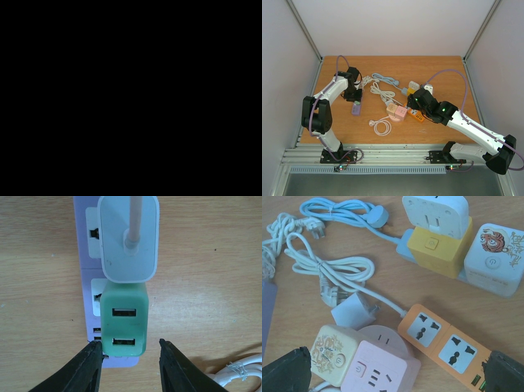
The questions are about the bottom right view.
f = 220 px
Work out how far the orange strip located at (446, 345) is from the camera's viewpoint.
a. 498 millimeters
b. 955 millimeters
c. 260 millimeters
c
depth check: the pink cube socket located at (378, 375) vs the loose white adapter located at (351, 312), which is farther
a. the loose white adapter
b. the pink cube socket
a
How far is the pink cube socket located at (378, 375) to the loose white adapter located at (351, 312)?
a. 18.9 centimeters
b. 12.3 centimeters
b
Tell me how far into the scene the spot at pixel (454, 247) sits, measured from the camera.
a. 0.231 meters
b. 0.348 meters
a
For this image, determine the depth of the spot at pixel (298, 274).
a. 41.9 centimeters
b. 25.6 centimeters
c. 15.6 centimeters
a
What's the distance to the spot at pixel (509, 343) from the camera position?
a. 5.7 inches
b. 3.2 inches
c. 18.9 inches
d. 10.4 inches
d
